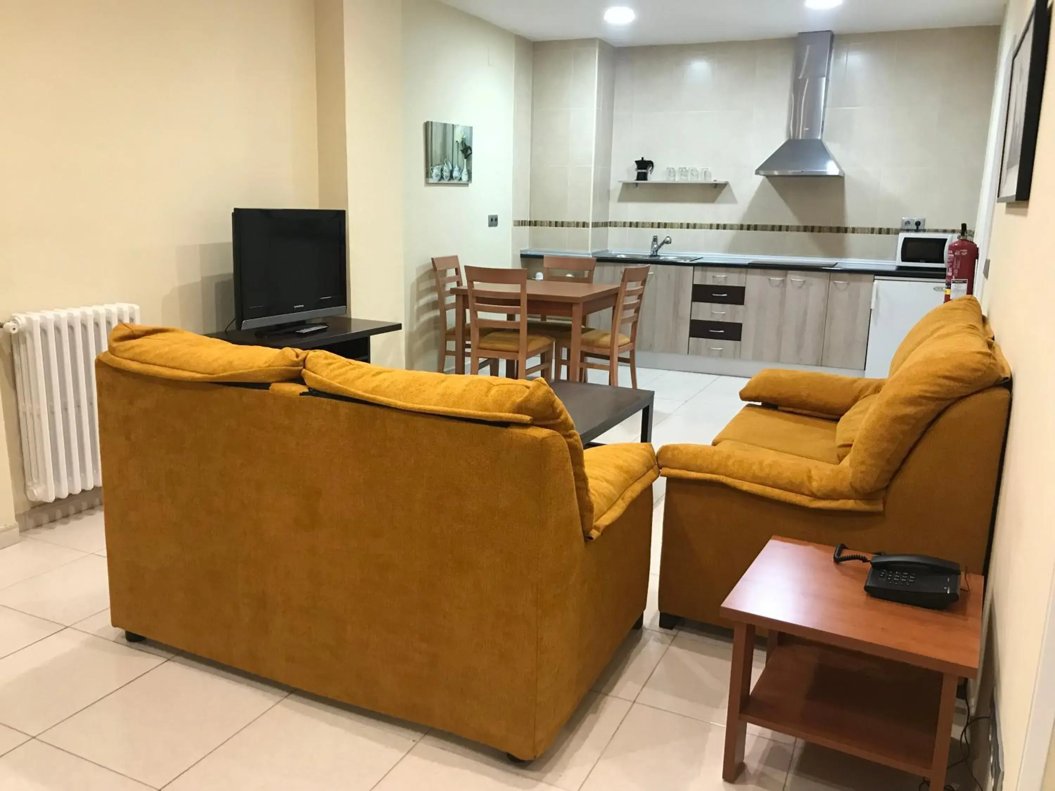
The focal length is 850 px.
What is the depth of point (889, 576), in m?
1.90
